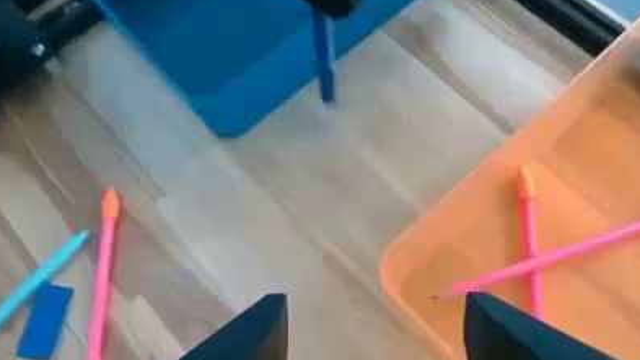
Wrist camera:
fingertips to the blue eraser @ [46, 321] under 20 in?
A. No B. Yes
B
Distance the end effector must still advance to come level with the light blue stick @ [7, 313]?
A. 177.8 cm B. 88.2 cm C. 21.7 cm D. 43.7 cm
C
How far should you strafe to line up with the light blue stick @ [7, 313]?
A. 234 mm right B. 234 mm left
B
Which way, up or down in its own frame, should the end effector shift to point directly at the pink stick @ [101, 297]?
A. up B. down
B
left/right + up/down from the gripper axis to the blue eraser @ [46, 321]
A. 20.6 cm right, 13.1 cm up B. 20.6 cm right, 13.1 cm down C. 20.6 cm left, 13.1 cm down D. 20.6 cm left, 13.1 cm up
C
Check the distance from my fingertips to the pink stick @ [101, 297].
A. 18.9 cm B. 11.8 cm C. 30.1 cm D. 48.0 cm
C
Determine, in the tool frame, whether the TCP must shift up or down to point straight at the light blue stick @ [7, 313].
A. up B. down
B
